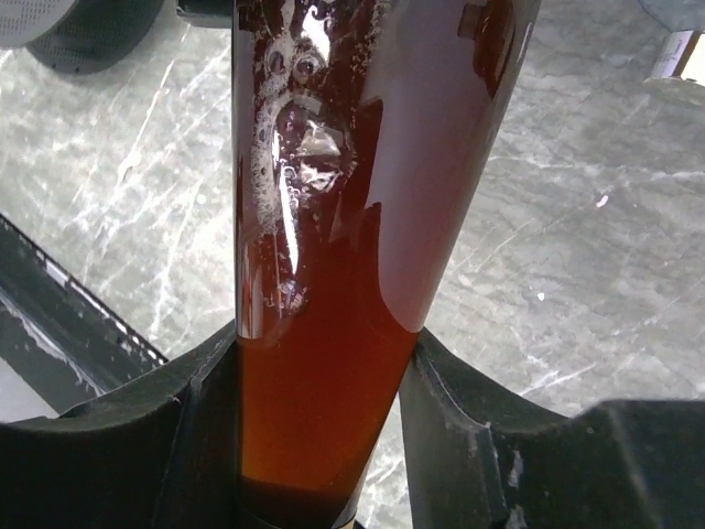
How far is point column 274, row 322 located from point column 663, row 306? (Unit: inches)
10.6 inches
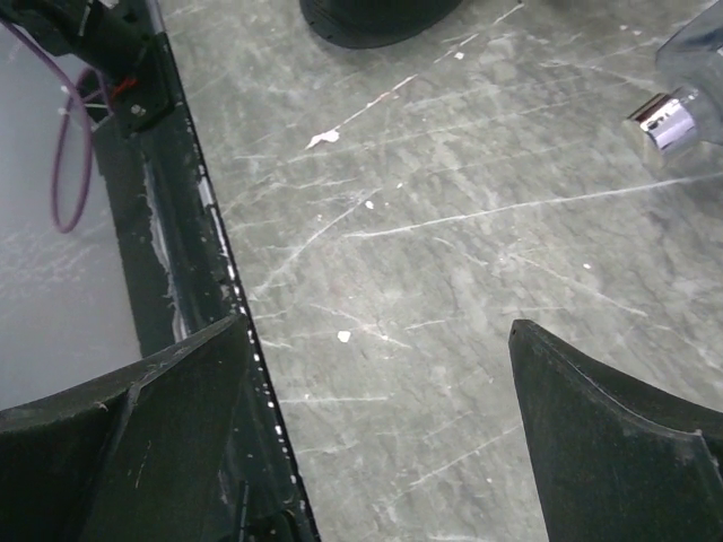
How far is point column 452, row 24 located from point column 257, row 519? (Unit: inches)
16.6 inches
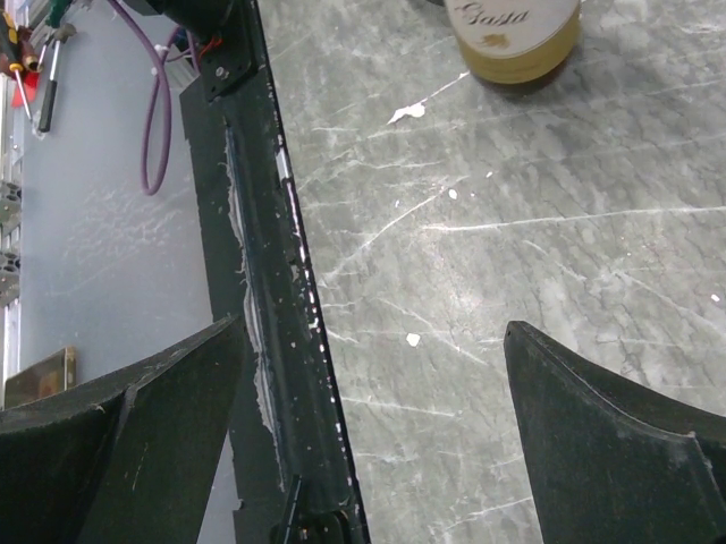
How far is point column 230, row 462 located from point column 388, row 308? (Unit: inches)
7.7 inches
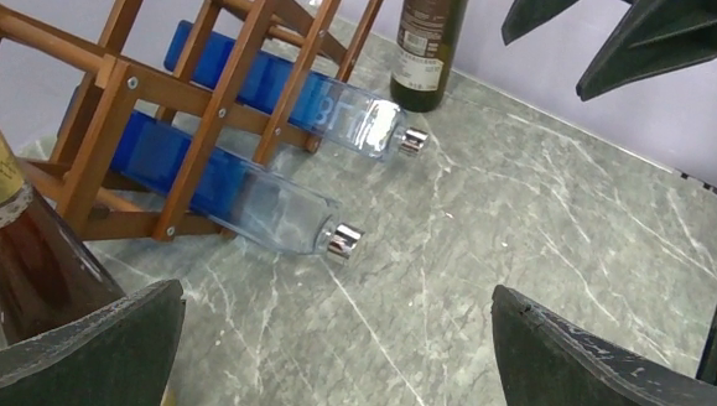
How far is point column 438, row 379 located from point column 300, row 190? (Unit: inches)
8.0 inches
